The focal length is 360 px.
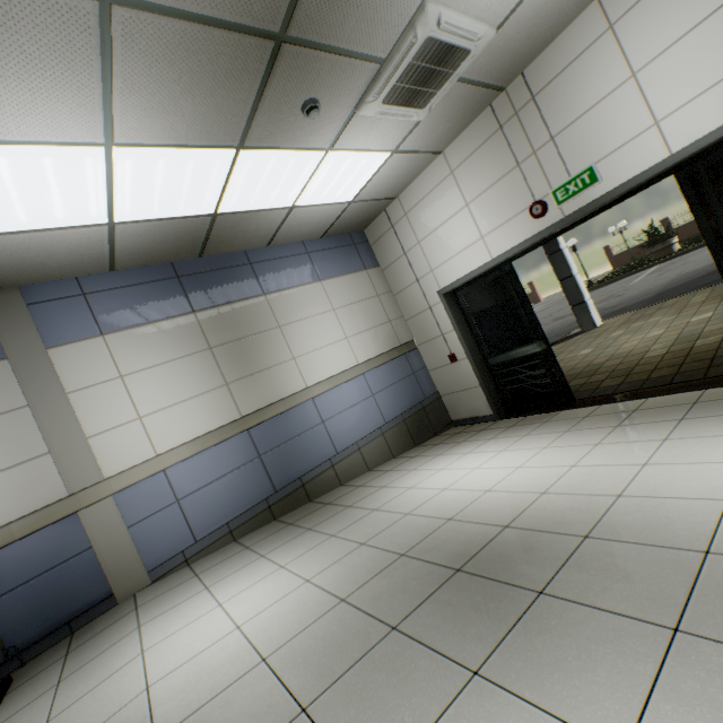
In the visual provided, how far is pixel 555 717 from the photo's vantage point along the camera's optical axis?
1105 mm

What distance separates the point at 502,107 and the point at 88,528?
6333 mm

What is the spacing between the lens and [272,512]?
175 inches

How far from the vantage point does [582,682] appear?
118 cm

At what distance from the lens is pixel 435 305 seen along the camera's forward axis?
19.5 feet

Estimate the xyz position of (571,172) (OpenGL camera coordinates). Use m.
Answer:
(2.30, 2.08, -3.97)

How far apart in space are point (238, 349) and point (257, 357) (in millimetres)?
255

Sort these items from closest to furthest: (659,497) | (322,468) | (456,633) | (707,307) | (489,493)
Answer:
(456,633), (659,497), (489,493), (322,468), (707,307)

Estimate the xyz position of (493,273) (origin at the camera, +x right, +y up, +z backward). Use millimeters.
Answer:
(1917, 1275, -5266)

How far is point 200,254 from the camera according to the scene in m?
4.74

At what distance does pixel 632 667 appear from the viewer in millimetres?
1178

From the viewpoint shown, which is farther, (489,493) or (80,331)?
(80,331)

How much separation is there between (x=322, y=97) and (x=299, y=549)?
3896mm

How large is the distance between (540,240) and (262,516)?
483 centimetres

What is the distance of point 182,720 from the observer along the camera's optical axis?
1637mm

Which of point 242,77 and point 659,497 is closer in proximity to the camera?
point 659,497

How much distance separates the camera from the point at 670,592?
55.6 inches

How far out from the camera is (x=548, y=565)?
5.99ft

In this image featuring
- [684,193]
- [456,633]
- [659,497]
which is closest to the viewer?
[456,633]

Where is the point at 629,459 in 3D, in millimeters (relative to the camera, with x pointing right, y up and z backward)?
(2012, -733, -2711)

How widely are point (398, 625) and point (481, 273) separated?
473cm

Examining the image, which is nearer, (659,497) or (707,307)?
(659,497)

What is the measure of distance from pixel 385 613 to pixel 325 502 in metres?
2.66
